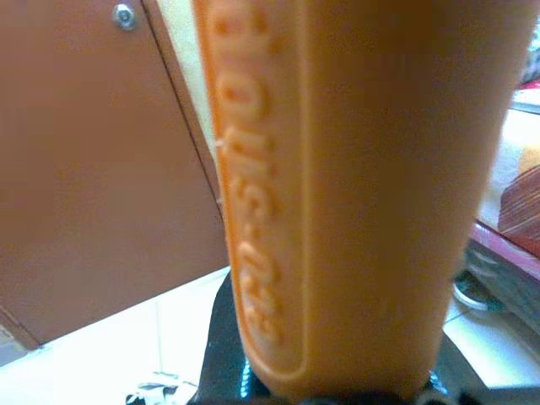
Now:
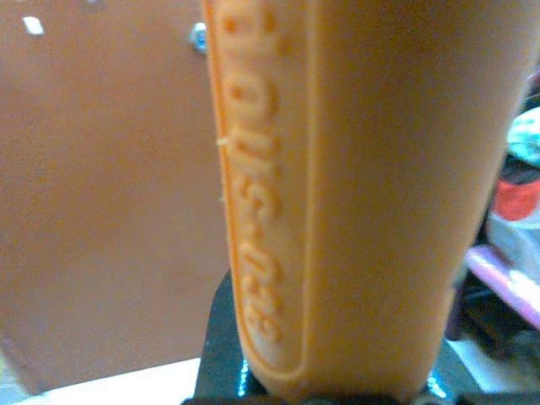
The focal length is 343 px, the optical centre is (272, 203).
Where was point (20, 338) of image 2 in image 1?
[13, 301]
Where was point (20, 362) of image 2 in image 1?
[16, 322]
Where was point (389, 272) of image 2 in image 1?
moved
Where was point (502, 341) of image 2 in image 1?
hidden
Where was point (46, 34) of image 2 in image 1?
out of view
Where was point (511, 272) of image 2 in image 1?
hidden
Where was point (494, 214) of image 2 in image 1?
hidden
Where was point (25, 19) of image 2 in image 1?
out of view
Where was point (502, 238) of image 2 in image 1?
hidden
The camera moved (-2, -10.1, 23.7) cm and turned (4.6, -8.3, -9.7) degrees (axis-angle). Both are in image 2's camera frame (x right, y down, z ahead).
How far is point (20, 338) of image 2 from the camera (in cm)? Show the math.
In image 1: (13, 301)
Lens distortion: small
With the camera's turn undone = (13, 301) rotated by (-4.6, 8.3, 9.7) degrees = (66, 282)
Disparity in y = 282 - 338 = -56 px
Pixels from centre = 282 - 203 = 79 px
Depth = (focal length × move down - pixels from centre × move ahead) / disparity = (343 × (-10.1) - 79 × 23.7) / (-56) = (-3464.3 - 1872.3) / (-56) = -5336.6 / (-56) = 95.3 cm
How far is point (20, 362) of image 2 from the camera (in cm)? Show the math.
In image 1: (16, 322)
Lens distortion: small
With the camera's turn undone = (16, 322) rotated by (-4.6, 8.3, 9.7) degrees = (64, 302)
Disparity in y = 302 - 362 = -60 px
Pixels from centre = 302 - 203 = 99 px
Depth = (focal length × move down - pixels from centre × move ahead) / disparity = (343 × (-10.1) - 99 × 23.7) / (-60) = (-3464.3 - 2346.3) / (-60) = -5810.6 / (-60) = 96.8 cm
